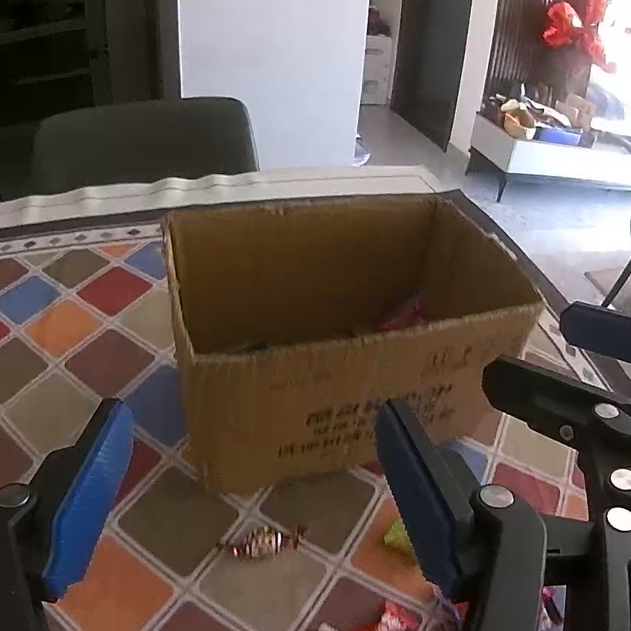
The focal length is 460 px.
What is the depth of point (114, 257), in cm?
54.6
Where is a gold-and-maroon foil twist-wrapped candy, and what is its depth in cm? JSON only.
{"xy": [265, 540], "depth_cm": 27.2}
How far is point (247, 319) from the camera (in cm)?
39.9
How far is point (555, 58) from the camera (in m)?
2.04
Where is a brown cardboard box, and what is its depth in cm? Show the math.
Pixel: (281, 294)
Endpoints: (345, 198), (373, 458)
Apparent size = sqrt((373 - 345)**2 + (458 - 198)**2) = 262 px
True size ~ 20.0 cm
Depth = focal length * true size / apparent size = 460 * 20.0 / 262 = 35.1 cm
